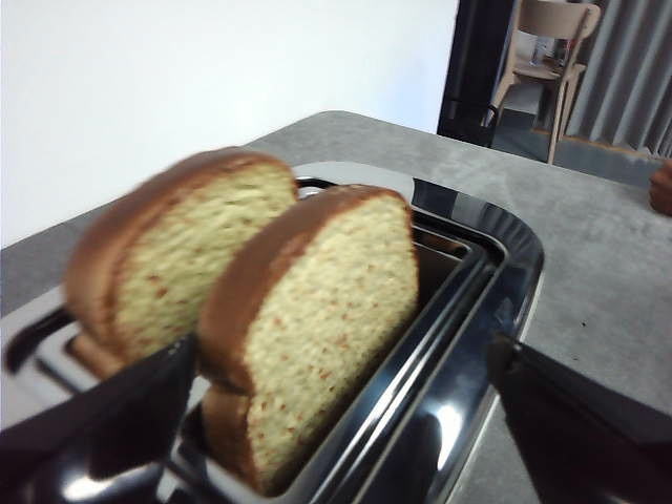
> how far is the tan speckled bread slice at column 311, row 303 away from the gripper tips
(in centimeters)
2.0
